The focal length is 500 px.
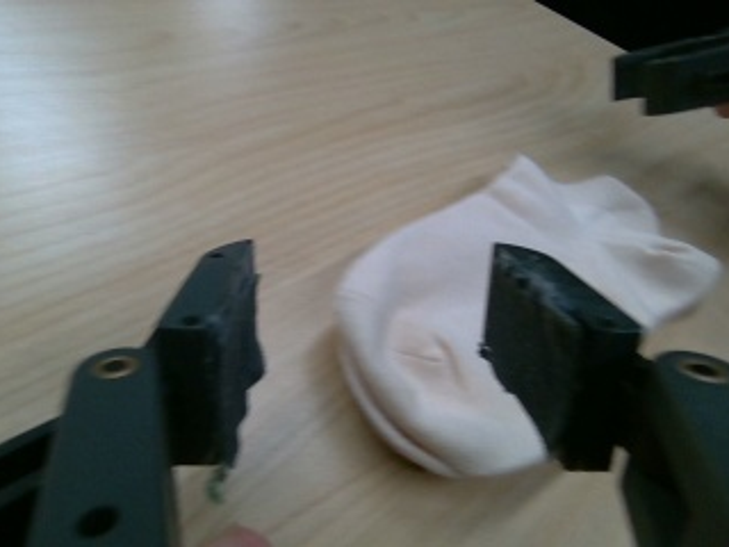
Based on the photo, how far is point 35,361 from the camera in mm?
119

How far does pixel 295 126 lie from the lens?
230 mm

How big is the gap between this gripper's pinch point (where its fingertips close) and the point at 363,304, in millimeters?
26

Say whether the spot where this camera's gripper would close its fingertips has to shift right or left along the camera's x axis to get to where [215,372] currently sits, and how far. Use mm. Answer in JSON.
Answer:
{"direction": "left", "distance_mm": 22}

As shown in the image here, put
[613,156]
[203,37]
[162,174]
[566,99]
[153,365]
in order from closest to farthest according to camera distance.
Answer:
1. [153,365]
2. [162,174]
3. [203,37]
4. [613,156]
5. [566,99]

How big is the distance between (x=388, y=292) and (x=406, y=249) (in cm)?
1.9

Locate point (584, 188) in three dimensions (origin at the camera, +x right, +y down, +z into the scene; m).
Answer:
(0.103, -0.040, 0.242)

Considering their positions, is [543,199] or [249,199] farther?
[543,199]

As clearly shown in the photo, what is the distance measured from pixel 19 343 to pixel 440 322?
12.0 cm

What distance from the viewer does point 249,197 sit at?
187mm

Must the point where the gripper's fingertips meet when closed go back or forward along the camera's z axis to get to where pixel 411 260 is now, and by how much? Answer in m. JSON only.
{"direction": "forward", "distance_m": 0.051}

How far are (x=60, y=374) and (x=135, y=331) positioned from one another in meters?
0.022

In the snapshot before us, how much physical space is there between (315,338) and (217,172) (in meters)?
0.083

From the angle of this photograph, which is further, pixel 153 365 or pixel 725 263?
pixel 725 263

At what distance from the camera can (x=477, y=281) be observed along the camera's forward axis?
17.6 cm

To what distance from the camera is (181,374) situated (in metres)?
0.069

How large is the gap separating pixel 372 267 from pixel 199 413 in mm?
89

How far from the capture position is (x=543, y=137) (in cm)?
30.1

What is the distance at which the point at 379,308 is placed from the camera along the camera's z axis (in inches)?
5.67

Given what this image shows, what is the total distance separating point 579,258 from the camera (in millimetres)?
205

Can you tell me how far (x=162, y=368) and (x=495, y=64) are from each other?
1.178 feet

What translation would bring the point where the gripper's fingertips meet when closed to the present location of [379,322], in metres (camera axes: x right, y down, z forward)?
(0.004, 0.006, 0.028)

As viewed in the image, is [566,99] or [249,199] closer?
[249,199]

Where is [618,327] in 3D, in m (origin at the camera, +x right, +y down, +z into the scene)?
(0.036, 0.008, 0.073)

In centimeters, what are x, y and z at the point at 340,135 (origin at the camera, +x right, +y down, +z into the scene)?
(-1.2, -6.6, 23.6)

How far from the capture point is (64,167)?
0.167m

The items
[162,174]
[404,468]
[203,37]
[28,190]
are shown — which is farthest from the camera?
[203,37]
